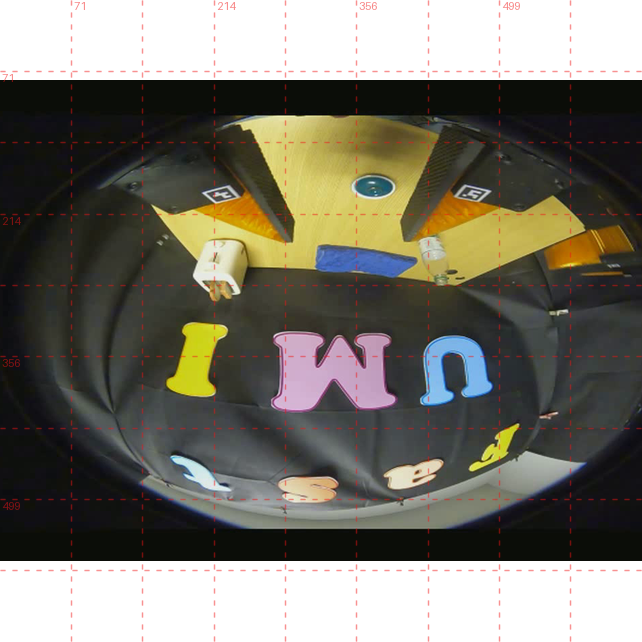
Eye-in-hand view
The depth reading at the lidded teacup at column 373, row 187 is 38.0 cm.
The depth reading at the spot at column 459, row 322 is 78.0 cm.
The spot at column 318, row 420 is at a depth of 63.2 cm.
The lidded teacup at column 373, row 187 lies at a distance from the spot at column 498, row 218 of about 40.2 cm.
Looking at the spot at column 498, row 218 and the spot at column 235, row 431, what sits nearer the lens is the spot at column 498, row 218.
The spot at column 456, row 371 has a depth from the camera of 70.5 cm.
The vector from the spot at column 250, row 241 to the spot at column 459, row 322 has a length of 89.3 cm.
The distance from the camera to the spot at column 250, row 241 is 66.7 cm.
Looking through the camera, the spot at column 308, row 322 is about 74.3 cm away.
